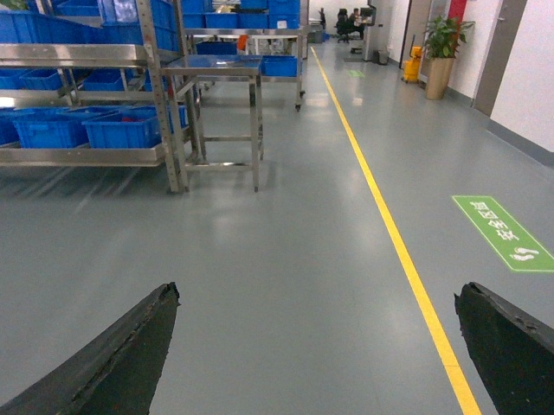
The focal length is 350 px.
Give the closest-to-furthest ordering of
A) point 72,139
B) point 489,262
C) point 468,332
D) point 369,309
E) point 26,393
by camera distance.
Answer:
1. point 26,393
2. point 468,332
3. point 369,309
4. point 489,262
5. point 72,139

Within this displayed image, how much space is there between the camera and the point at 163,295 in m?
0.09

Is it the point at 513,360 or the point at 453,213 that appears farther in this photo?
the point at 453,213

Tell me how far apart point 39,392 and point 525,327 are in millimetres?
102

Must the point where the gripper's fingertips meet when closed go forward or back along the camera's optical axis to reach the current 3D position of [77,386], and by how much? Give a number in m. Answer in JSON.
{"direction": "back", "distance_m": 0.039}

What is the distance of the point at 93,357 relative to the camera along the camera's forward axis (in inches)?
2.72

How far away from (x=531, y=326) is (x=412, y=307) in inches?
57.92

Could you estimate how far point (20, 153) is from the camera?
2001mm

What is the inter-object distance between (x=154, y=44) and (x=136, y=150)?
576mm

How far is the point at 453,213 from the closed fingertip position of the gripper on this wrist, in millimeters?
2247

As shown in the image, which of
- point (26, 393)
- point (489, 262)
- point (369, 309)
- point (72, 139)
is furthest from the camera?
point (72, 139)

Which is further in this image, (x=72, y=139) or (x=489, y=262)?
(x=72, y=139)

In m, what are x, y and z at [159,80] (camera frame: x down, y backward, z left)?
(-0.740, -1.913, 0.681)

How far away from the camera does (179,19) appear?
7.559 feet

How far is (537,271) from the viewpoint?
1636mm

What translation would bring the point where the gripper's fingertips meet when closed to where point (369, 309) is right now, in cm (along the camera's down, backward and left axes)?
(36.5, -132.6, -34.3)

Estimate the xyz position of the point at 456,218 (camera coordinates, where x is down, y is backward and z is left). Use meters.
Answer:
(0.021, -2.052, -1.023)

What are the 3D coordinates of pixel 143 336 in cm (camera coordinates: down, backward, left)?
(2.8, -7.8, 3.2)

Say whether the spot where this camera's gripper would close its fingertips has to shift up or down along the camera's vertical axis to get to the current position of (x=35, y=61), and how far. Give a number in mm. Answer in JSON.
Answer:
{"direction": "up", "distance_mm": 798}

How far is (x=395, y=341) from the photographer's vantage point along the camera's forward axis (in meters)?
1.29

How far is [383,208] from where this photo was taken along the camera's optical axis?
213.9 centimetres

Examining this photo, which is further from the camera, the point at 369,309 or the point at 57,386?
the point at 369,309

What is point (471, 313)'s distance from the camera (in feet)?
0.31

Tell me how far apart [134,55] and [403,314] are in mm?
1740

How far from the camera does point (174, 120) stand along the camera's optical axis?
2.07 meters

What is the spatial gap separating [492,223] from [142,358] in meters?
2.29

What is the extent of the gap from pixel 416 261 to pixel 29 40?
2.24 m
